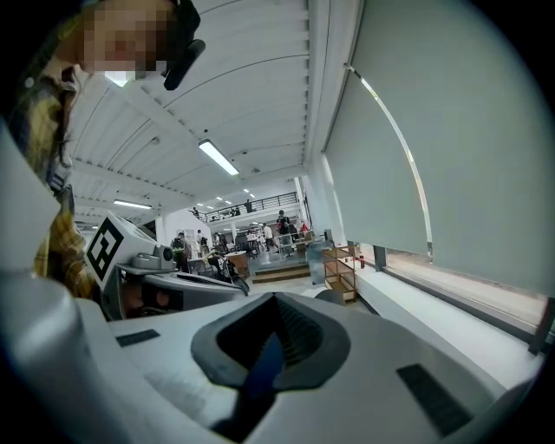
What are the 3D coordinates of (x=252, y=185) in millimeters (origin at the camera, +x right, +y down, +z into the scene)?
(-723, -1203, 3782)

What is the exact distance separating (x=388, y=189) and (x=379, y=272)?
1.02 m

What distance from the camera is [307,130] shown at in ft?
6.83

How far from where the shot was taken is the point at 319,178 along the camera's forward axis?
100.15 inches

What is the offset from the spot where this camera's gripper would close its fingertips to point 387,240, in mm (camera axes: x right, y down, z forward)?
(1119, 102, 980)

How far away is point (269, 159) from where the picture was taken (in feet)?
9.97

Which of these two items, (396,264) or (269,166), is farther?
(269,166)

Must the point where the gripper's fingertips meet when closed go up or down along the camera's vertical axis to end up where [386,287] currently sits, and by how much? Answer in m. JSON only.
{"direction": "down", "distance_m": 0.549}

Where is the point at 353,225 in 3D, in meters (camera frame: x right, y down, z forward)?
(1.193, -0.004, 1.871)

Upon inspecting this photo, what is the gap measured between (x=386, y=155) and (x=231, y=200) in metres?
4.93

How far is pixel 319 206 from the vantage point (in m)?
3.07

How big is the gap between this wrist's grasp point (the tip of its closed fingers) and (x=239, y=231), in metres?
5.01

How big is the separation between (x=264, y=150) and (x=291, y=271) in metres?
2.94

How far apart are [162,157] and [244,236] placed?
3471mm

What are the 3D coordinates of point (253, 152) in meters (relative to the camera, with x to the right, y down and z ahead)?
(-0.505, -1.586, 2.595)

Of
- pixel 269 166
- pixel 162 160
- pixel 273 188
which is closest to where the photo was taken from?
pixel 162 160

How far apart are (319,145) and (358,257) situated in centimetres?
220.3

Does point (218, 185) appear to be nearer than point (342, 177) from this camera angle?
No

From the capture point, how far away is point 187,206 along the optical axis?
4.00 m

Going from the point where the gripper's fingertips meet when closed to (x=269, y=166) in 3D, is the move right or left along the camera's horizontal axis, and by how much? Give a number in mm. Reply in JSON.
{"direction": "left", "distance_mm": 203}

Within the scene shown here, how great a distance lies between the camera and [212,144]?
1650 millimetres

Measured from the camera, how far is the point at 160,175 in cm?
233.3

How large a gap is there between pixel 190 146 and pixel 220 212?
325.6 cm

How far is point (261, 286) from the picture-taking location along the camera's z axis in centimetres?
285.9

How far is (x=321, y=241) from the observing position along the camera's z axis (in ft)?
8.02

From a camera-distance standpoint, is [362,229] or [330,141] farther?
[330,141]

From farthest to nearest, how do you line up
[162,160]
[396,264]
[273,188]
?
[273,188], [162,160], [396,264]
